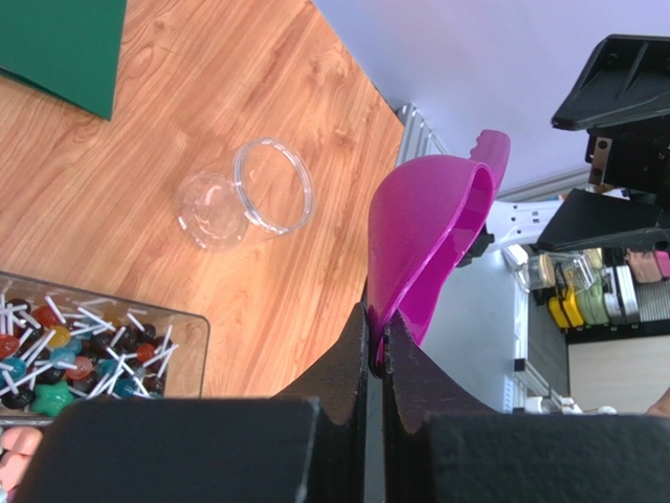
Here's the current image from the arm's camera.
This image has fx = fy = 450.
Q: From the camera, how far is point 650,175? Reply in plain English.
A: About 27.3 cm from the camera.
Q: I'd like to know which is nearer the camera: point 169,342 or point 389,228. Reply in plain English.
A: Pretty sure it's point 389,228.
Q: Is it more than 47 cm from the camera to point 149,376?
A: Nope.
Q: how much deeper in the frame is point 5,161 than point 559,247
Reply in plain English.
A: It's 8.6 cm deeper.
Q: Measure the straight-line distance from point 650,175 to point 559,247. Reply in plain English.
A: Best guess: 8.9 cm.
